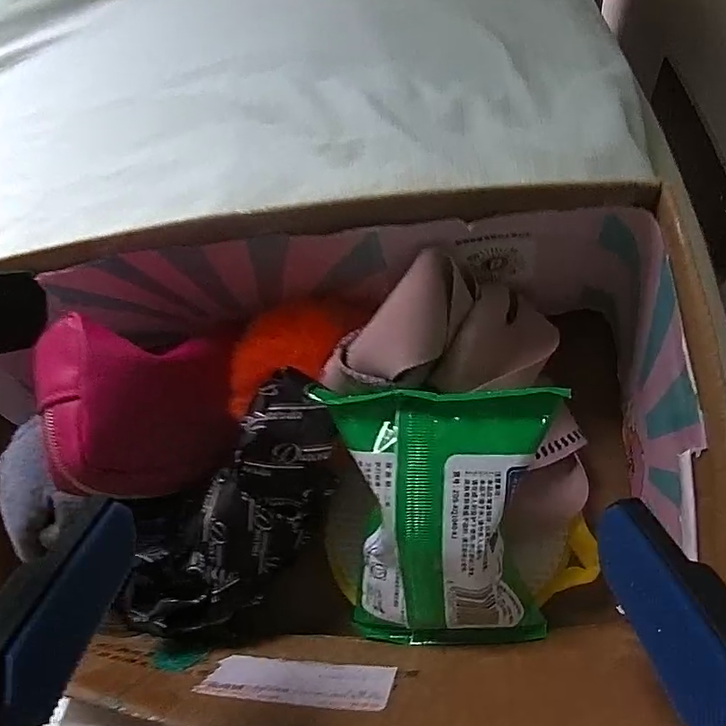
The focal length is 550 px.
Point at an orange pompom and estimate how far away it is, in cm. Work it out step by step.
Location: (286, 340)
Edges: (227, 378), (356, 308)
Apparent span = sqrt((356 - 227)**2 + (378 - 308)**2) = 147 px
Actual span ~ 5.6 cm
Distance from the camera = focal length * actual span / apparent span = 550 * 5.6 / 147 = 21.0 cm
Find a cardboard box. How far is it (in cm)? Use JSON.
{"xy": [361, 721], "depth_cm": 13.0}
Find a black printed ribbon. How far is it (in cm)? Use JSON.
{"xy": [253, 515], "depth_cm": 18.0}
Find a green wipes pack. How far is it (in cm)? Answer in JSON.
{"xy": [440, 505], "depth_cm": 16.0}
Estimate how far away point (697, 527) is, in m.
0.125
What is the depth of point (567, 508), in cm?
19.2
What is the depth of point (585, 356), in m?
0.218
